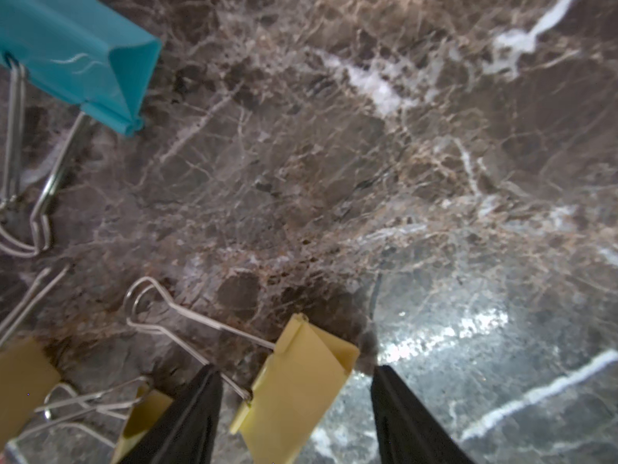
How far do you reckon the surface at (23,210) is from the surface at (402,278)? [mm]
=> Roughly 135mm.
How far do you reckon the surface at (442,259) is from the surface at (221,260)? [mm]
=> Roughly 78mm.
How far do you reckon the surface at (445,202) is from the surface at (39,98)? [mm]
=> Roughly 137mm.
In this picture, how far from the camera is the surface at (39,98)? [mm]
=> The camera is 79mm from the surface at (39,98).
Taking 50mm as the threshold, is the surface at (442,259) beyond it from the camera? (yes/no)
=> yes
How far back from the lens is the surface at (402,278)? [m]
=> 0.095m from the camera.
